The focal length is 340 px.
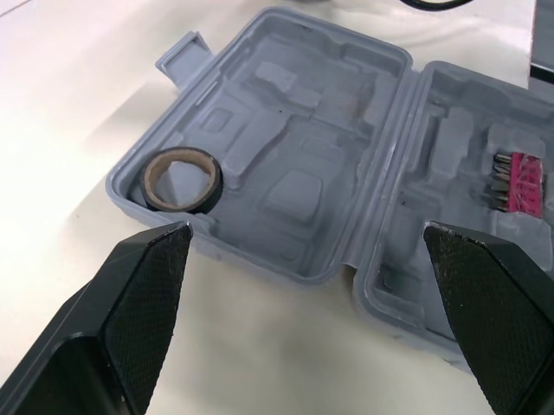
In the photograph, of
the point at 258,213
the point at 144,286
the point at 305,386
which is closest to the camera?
the point at 144,286

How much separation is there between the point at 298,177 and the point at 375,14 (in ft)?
0.693

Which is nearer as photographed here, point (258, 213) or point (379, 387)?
point (379, 387)

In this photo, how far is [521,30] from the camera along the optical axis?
318 mm

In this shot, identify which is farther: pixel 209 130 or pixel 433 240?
pixel 209 130

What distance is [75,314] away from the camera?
0.058m

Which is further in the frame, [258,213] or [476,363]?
[258,213]

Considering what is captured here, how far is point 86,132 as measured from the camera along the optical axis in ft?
0.657

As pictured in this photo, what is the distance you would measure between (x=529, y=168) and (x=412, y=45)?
145mm

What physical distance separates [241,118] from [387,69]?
0.119m

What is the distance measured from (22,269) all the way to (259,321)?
0.110 metres

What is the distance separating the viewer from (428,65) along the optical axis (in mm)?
238

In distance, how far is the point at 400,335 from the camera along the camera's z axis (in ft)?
0.472

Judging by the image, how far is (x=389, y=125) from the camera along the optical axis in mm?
207

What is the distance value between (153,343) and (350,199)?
13.4 cm

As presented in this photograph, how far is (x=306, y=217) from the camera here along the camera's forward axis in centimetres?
17.8

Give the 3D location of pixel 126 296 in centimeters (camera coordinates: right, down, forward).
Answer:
(-2.8, 1.6, 6.2)

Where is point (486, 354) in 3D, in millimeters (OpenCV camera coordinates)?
(44, 31, 72)

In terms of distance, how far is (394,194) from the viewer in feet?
0.578

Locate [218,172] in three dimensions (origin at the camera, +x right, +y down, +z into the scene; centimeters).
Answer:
(-3.2, -1.9, 18.2)

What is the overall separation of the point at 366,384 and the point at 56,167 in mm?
190

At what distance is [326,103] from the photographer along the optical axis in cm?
22.7

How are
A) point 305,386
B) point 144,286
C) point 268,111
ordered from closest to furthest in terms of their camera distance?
point 144,286 → point 305,386 → point 268,111
